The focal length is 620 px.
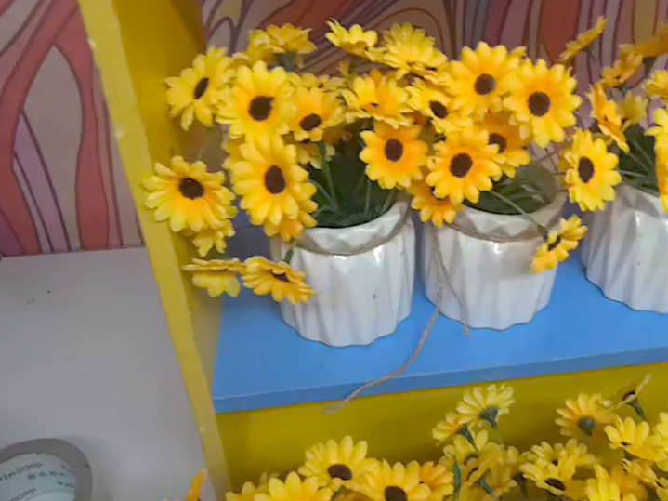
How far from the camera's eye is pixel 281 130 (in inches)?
11.22

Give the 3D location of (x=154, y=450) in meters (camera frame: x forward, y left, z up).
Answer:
(0.516, 0.139, -0.150)

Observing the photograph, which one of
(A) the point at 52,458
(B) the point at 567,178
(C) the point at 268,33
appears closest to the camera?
(B) the point at 567,178

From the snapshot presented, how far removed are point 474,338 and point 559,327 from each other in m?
0.057

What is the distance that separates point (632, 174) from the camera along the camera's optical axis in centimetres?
36.4

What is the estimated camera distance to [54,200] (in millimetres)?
722

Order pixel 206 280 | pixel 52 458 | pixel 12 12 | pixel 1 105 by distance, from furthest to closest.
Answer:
pixel 1 105 → pixel 12 12 → pixel 52 458 → pixel 206 280

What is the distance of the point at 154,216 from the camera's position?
290 millimetres

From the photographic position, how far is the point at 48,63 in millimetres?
644

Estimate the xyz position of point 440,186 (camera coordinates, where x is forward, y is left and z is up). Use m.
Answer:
(0.315, -0.056, 0.030)

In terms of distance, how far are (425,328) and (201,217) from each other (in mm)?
166

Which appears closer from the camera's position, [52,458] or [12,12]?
[52,458]

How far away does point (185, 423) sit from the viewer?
534 millimetres

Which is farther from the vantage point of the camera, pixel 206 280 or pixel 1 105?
pixel 1 105

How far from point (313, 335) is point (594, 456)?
0.585ft

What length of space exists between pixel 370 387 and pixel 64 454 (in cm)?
23.8

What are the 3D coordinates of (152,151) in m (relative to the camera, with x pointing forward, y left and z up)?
(0.280, 0.075, 0.039)

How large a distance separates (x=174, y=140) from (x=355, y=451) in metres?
0.166

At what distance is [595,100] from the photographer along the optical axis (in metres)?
0.301

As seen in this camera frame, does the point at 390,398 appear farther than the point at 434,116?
Yes

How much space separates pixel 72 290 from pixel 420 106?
1.606 feet

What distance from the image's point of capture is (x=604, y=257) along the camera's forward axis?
397 mm

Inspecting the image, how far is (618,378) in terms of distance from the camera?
0.381 m
